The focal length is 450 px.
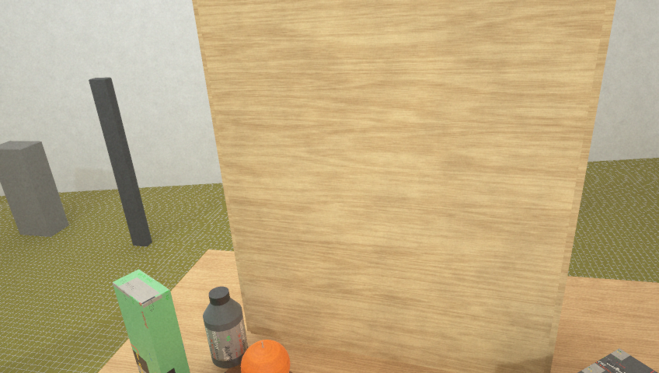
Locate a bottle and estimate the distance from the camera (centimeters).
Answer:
(224,329), 66.1 centimeters

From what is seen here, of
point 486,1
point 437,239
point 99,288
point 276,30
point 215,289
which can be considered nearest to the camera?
point 486,1

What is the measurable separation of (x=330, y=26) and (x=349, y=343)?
0.469 meters

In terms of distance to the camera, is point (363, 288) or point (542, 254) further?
point (363, 288)

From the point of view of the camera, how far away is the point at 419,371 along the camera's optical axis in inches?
26.09

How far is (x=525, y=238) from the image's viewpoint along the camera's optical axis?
543mm

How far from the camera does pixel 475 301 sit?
0.599 meters

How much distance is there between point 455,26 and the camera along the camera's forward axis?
47.5 cm

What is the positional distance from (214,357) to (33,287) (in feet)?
7.000

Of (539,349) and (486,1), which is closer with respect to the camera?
(486,1)

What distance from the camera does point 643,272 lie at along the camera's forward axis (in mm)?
2116

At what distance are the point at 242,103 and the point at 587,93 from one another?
0.404m

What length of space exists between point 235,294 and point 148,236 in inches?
77.77

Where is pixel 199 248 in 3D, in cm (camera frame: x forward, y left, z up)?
(257.7, 75.0, -35.6)

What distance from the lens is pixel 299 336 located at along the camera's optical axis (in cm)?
72.8

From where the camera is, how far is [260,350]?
0.629 meters

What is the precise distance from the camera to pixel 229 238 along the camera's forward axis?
2.665 m

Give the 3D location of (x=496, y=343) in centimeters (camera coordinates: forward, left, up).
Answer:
(61.5, -22.9, -21.5)
